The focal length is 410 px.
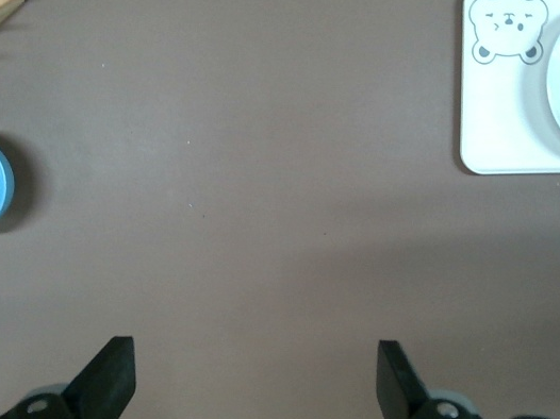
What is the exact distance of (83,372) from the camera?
4.84 inches

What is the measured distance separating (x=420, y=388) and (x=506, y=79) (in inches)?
23.29

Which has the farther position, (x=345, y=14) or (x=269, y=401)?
(x=269, y=401)

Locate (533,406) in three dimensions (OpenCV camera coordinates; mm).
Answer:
(390, 303, 626)

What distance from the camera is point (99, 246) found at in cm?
56.7

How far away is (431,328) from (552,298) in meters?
0.190

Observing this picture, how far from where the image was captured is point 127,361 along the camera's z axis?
0.146 meters

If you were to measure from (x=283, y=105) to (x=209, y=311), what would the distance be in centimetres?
30.5

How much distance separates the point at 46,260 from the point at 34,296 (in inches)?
2.11

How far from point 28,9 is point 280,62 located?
33.5cm

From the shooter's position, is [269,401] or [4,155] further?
[269,401]

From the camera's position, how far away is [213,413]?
1.964 feet

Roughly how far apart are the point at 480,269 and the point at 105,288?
0.538m

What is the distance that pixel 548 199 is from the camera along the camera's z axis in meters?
0.601

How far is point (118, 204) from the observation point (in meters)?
0.563

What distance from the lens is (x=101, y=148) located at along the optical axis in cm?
55.5

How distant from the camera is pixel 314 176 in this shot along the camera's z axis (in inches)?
22.71

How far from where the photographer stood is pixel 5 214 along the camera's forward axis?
55.5 centimetres

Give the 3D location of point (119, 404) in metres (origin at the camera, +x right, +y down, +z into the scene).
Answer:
(-0.054, 0.065, 0.138)

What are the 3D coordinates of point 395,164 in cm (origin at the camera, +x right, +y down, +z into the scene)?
(16.4, -6.4, 58.3)
